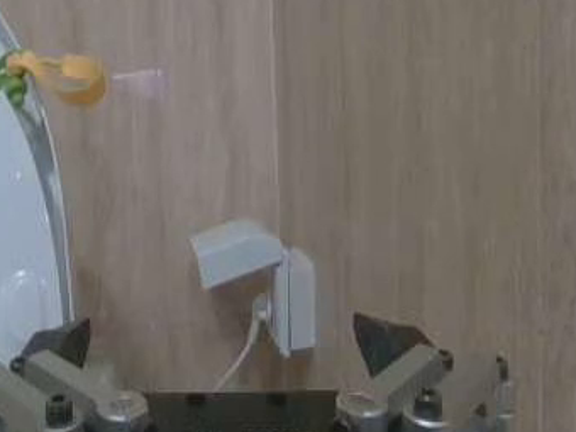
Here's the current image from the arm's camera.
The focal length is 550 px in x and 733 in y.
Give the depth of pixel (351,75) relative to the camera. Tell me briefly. Pixel (351,75) appears at a camera distance of 25.0 inches.
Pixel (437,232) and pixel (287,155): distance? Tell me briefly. The distance of pixel (437,232) from pixel (287,155) is about 15.4 inches.
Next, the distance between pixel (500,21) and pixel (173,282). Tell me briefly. Straight-line distance, pixel (500,21) to pixel (173,282): 23.3 inches.
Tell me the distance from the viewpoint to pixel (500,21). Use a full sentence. From where the picture was taken, pixel (500,21) is about 16.1 inches away.
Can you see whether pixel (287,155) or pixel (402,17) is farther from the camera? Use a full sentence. Of pixel (287,155) and pixel (402,17), the one sitting further away is pixel (287,155).
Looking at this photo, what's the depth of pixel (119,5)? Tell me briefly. Pixel (119,5) is at a depth of 31.7 inches.
